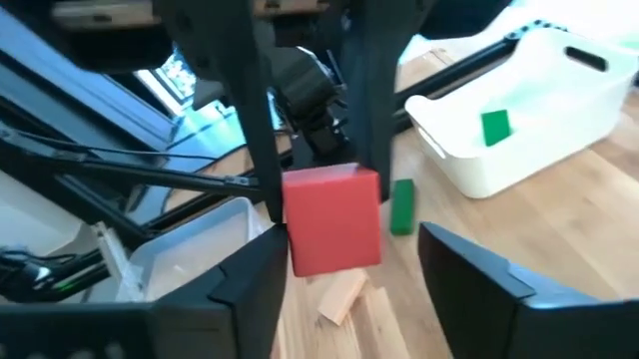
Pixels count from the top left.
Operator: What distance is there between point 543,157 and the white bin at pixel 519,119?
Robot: 9.6 cm
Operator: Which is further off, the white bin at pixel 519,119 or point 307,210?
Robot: the white bin at pixel 519,119
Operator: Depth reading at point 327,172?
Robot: 11.1 cm
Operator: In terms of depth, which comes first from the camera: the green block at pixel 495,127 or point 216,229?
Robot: the green block at pixel 495,127
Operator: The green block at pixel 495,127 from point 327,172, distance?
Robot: 35.9 cm
